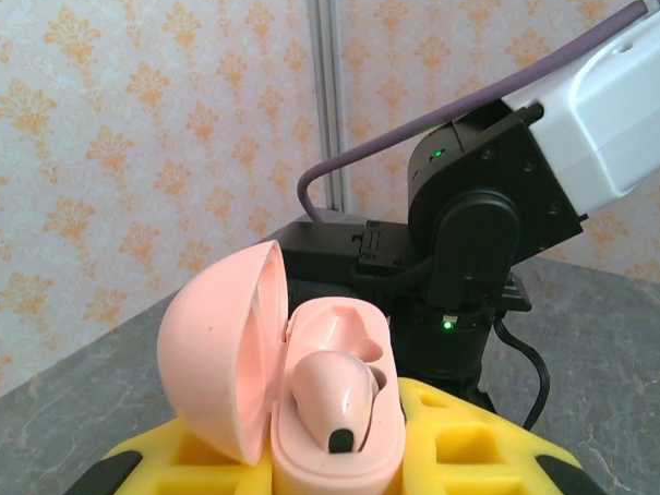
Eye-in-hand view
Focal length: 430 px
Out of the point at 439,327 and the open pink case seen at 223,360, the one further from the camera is the point at 439,327.
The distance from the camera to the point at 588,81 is 0.157 meters.
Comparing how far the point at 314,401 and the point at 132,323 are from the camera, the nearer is the point at 314,401.
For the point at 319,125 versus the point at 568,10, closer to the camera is the point at 568,10.
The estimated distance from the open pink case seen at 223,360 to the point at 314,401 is 0.015 meters.
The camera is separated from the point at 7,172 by 0.437 meters.
